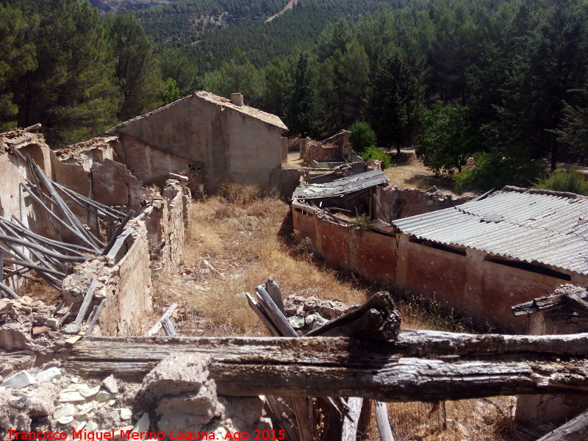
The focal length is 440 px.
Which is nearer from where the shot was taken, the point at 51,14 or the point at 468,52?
the point at 51,14

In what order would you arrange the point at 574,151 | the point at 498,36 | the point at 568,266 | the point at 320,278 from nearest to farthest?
1. the point at 568,266
2. the point at 320,278
3. the point at 574,151
4. the point at 498,36

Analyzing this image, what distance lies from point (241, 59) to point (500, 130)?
4184 cm

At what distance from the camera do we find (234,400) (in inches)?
137

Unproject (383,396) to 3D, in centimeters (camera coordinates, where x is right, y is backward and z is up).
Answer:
(67, -335, -133)

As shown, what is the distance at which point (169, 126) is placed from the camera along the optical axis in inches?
716

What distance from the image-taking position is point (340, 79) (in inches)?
1638

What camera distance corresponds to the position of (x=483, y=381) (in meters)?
3.41

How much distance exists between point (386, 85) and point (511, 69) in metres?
8.24

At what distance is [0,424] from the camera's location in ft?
9.53

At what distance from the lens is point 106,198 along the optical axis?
14352 millimetres

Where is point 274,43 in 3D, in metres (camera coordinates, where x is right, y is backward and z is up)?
(-3.10, -70.75, 28.13)

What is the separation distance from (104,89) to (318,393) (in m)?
21.0

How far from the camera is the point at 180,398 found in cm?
312

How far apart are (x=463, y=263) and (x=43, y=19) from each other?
1848cm

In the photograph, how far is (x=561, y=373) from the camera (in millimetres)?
3547

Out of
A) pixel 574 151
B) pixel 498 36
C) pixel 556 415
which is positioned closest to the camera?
pixel 556 415

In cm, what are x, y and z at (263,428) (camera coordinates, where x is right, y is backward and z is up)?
(-25, -358, -167)

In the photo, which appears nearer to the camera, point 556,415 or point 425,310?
point 556,415

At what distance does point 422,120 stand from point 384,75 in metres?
6.35

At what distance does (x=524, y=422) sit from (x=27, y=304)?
232 inches

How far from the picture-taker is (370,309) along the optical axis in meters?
3.31

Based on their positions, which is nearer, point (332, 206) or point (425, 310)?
point (425, 310)
